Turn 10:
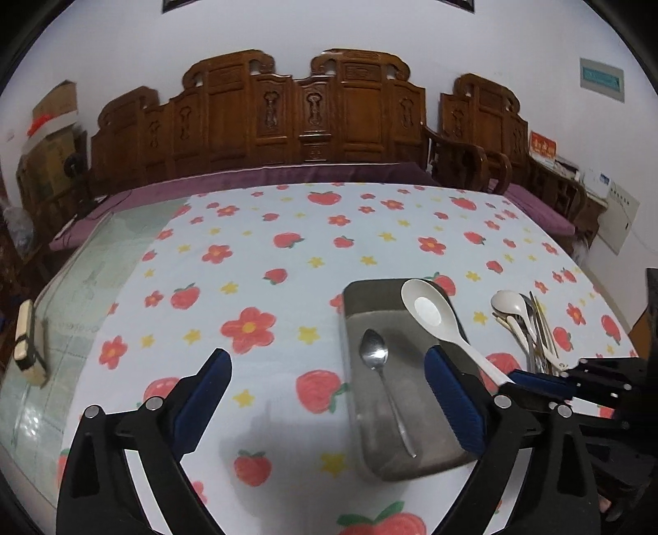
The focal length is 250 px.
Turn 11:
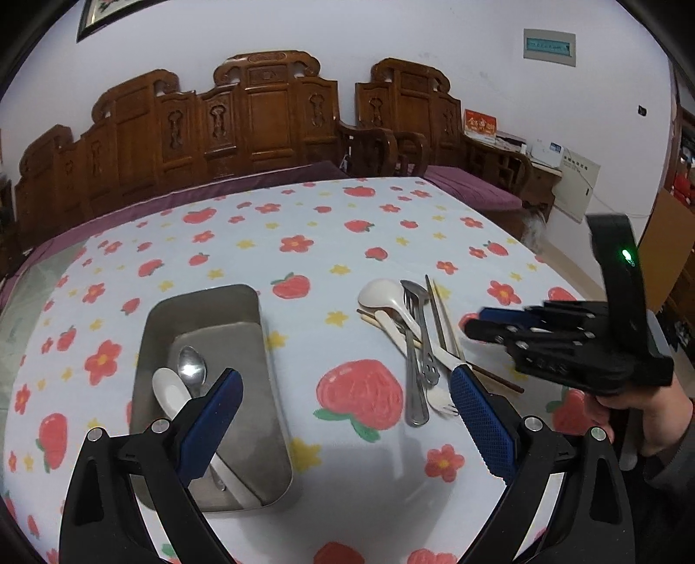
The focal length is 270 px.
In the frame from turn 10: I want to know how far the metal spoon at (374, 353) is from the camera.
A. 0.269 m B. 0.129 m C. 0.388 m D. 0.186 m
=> A.
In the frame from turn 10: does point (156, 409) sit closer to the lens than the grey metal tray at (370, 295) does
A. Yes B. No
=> A.
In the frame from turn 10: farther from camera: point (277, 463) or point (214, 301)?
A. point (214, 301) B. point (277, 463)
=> A.
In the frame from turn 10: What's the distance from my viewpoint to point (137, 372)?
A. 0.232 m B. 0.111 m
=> A.
